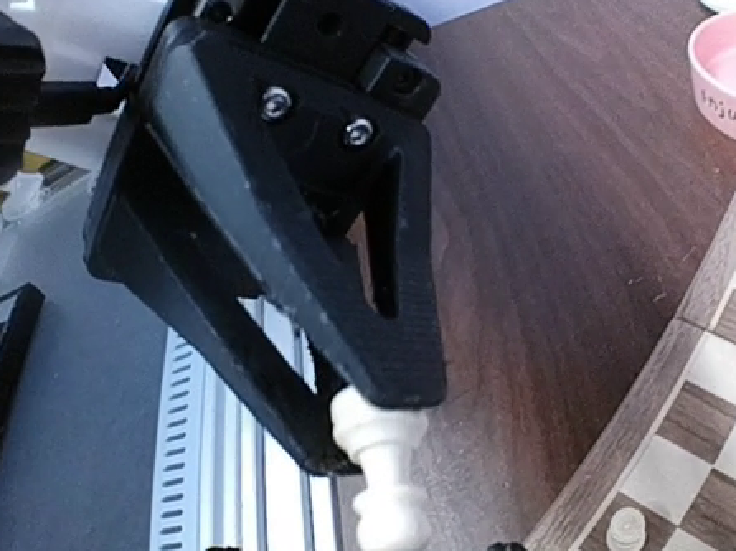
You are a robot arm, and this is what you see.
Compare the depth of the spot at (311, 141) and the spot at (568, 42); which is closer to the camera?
spot at (311, 141)
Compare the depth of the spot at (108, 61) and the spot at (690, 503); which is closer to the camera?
spot at (108, 61)
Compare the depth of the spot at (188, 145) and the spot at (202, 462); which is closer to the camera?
spot at (188, 145)
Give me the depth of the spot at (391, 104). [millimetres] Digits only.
133
